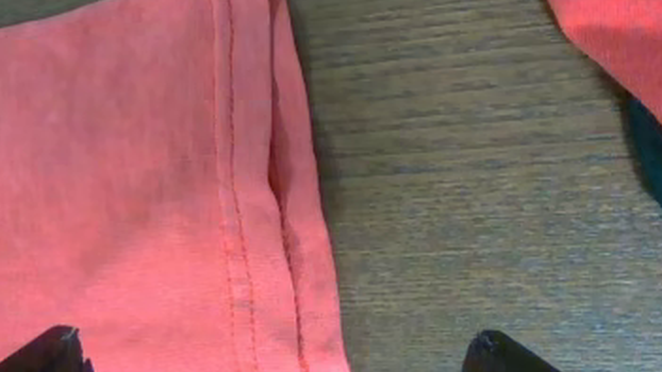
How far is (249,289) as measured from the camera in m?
0.180

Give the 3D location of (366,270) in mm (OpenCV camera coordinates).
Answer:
(9, 23, 175)

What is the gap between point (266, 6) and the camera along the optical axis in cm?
18.0

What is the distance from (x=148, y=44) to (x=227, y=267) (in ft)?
0.245

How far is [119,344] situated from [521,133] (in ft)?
0.435

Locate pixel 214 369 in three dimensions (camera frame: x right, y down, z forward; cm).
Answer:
(-3.4, 5.3, 18.0)

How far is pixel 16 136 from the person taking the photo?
0.196 metres

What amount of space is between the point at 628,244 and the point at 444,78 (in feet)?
0.208

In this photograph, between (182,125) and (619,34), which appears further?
(182,125)

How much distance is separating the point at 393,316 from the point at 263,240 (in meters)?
0.042

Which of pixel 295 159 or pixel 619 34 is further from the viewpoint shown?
pixel 295 159

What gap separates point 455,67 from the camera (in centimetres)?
17.3

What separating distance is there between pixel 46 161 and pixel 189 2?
0.070 m

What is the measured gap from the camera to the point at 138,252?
0.186 meters

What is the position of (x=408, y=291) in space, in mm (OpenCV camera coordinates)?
(21, 29, 173)

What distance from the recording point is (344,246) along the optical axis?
17.6 centimetres

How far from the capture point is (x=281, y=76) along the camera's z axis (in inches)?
7.13

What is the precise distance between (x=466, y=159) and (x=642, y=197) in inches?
1.73

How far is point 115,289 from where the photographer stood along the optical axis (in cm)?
18.7

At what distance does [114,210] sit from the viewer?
7.42 inches

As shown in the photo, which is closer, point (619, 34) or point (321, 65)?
point (619, 34)
